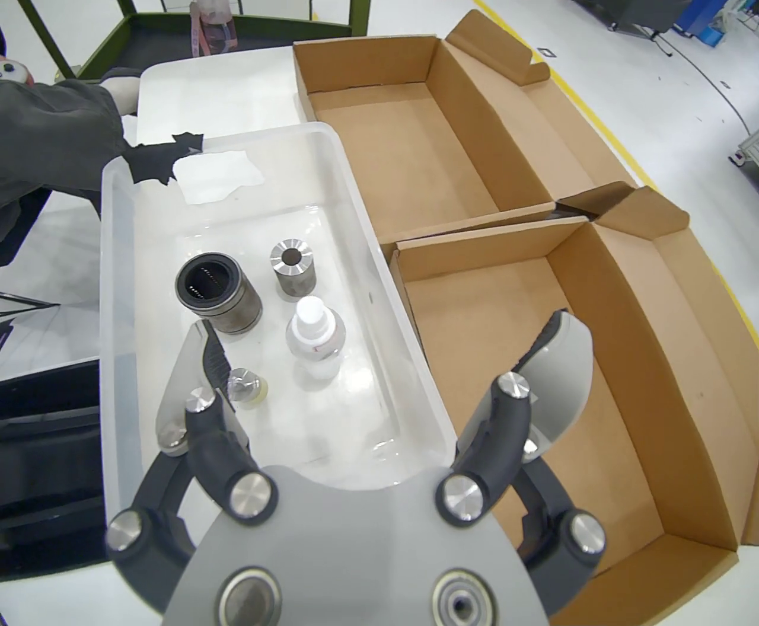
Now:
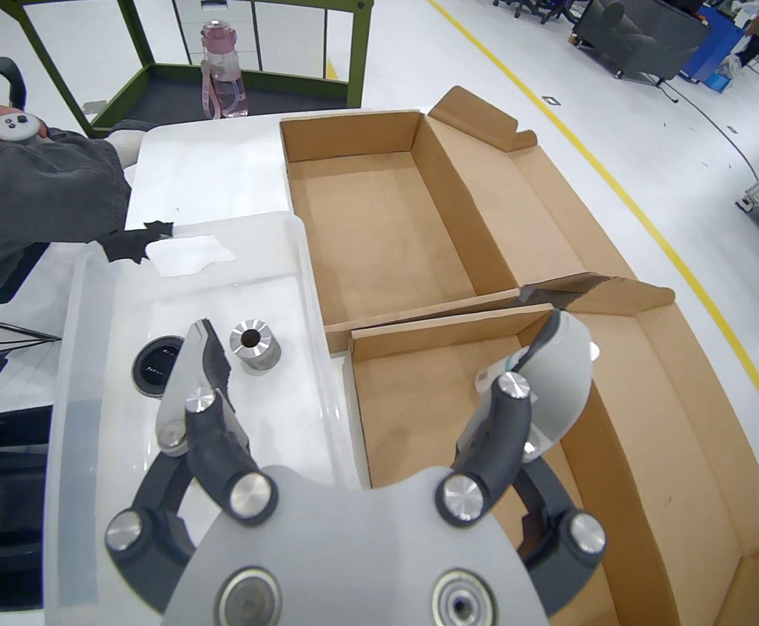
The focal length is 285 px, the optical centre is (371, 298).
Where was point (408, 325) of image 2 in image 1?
[451, 236]
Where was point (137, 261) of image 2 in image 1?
[165, 182]
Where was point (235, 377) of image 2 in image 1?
[272, 303]
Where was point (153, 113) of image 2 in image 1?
[140, 63]
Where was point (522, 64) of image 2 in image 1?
[515, 14]
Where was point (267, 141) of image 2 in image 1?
[275, 74]
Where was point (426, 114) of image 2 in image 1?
[442, 39]
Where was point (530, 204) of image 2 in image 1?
[549, 134]
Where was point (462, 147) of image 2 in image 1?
[480, 74]
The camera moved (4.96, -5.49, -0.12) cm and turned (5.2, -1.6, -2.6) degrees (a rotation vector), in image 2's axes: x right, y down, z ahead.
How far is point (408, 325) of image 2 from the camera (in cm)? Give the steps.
Match in image 1: (451, 236)
Lens distortion: small
With the camera's turn undone = (451, 236) rotated by (-5.2, 1.6, 2.6) degrees = (461, 266)
Disparity in y = 266 - 325 = -59 px
Pixels from centre = 266 - 298 = -32 px
Depth = (focal length * move down - pixels from centre * move ahead) / disparity = (285 * (-5.49) - (-32) * (-0.12)) / (-59) = (-1564.65 - 3.84) / (-59) = -1568.49 / (-59) = 26.6 cm
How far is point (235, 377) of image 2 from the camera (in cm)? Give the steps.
Match in image 1: (272, 303)
Lens distortion: small
With the camera's turn undone = (272, 303) rotated by (-5.2, 1.6, 2.6) degrees = (280, 324)
Disparity in y = 324 - 377 = -53 px
Pixels from centre = 324 - 298 = 26 px
Depth = (focal length * move down - pixels from centre * move ahead) / disparity = (285 * (-5.49) - 26 * (-0.12)) / (-53) = (-1564.65 - (-3.12)) / (-53) = -1561.53 / (-53) = 29.5 cm
